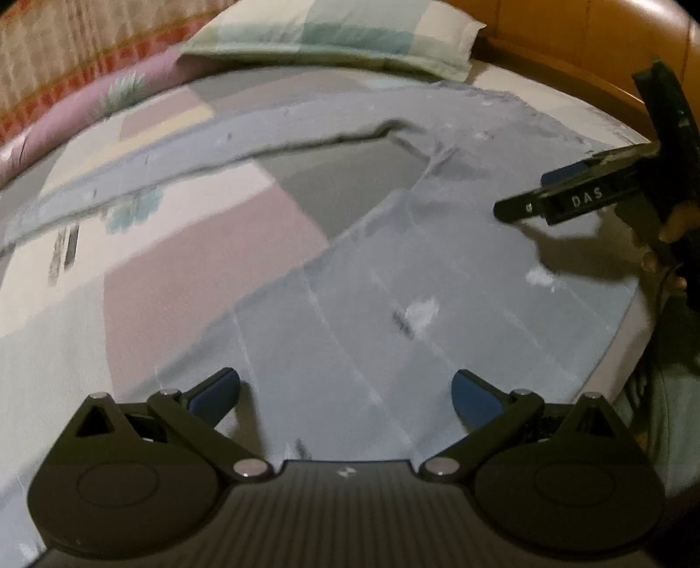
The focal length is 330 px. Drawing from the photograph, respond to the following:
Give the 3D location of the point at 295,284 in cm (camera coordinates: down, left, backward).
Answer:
(-0.6, 3.1, -19.7)

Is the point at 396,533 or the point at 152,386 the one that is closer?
the point at 396,533

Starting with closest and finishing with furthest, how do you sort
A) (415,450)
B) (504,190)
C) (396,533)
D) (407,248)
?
(396,533) < (415,450) < (407,248) < (504,190)

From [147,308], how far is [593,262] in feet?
1.076

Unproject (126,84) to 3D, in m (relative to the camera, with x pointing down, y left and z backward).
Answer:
(-0.542, 0.568, -0.565)

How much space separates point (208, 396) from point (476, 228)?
0.202 metres

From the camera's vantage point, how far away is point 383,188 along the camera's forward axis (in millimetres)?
260

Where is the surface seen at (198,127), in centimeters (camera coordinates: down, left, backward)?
(-24.5, 21.6, -39.8)

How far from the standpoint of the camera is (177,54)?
59.9 cm

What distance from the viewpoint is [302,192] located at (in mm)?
264

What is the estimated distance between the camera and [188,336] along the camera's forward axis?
0.179m

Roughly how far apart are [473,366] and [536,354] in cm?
4.1

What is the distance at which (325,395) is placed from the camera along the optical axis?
0.152 meters

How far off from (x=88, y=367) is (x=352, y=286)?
0.188 meters

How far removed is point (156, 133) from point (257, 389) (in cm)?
47.8

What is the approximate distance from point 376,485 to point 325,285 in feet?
0.487

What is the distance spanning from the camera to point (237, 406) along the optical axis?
149 millimetres

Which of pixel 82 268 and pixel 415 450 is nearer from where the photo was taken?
pixel 415 450

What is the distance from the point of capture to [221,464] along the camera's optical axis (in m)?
0.060

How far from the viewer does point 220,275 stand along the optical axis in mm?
210

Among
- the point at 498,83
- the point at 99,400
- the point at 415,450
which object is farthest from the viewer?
the point at 498,83

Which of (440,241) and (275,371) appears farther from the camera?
(440,241)

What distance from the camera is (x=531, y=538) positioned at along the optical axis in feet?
0.117
